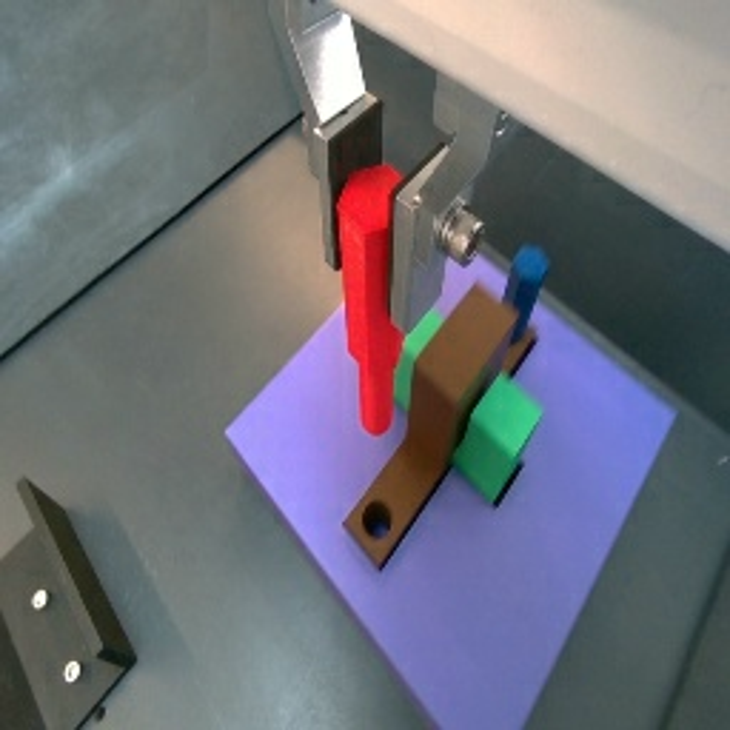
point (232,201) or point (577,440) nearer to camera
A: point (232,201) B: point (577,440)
B

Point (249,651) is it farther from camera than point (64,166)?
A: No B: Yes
A

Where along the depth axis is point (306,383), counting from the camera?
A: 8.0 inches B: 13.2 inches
B

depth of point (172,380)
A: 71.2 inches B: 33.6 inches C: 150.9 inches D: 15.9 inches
D

